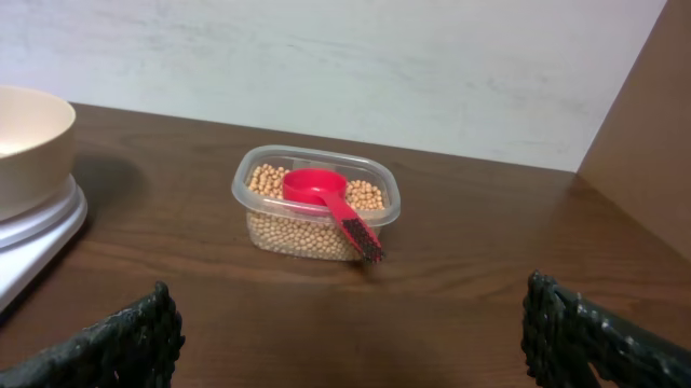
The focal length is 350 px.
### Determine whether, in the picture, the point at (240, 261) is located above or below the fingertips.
above

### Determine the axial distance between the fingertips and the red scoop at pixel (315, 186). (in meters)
about 0.253m

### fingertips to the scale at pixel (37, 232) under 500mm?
yes

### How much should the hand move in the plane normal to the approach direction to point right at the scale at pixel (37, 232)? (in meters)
0.245m to the left / 0.073m down

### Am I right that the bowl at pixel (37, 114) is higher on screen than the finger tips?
yes

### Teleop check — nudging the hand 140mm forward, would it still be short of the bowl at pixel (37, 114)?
yes

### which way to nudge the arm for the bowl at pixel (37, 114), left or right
left

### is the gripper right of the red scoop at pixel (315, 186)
yes

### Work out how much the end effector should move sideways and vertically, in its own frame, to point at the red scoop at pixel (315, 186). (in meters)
0.028m to the left / 0.071m down

